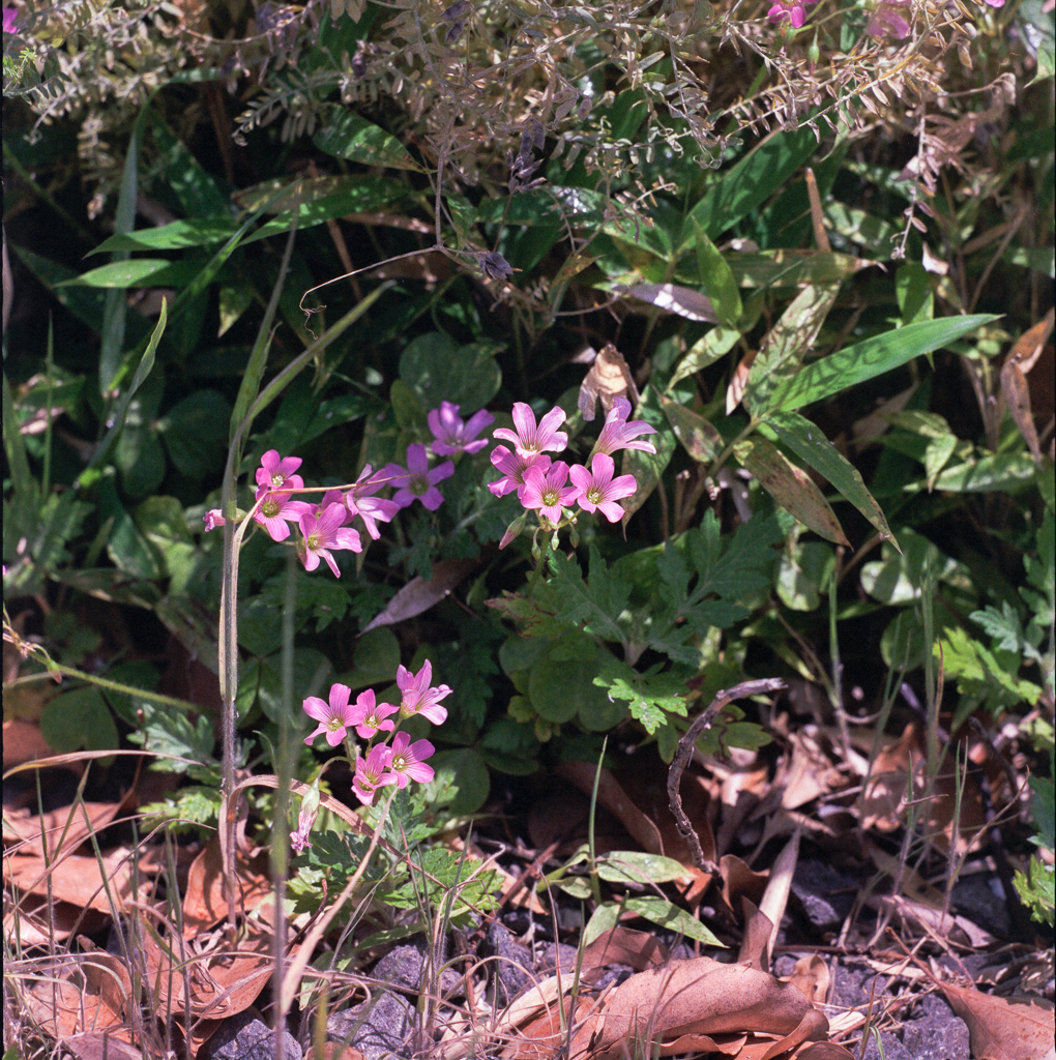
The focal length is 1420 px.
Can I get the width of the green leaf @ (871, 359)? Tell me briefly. Width-wise, the green leaf @ (871, 359) comes in at 1.0 centimeters.
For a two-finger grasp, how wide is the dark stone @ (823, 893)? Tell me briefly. The dark stone @ (823, 893) is roughly 2.2 centimeters across.
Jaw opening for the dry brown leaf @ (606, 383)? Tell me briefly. A grasp on the dry brown leaf @ (606, 383) requires a jaw opening of about 1.6 centimeters.
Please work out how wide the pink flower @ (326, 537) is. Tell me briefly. The true width of the pink flower @ (326, 537) is 1.7 centimeters.
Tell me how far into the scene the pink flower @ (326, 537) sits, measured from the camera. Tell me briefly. Seen from the camera, the pink flower @ (326, 537) lies at a depth of 37.1 centimeters.
